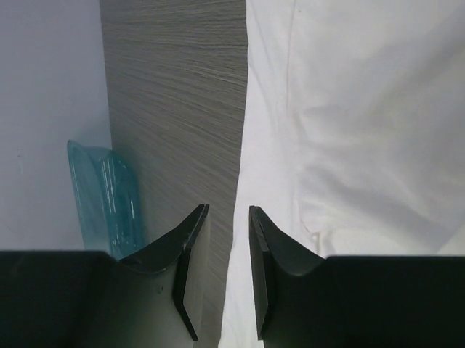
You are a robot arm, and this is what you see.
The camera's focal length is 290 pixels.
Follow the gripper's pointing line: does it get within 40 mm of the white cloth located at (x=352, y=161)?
No
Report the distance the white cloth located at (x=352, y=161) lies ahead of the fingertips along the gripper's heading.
Something like 5.5 cm.
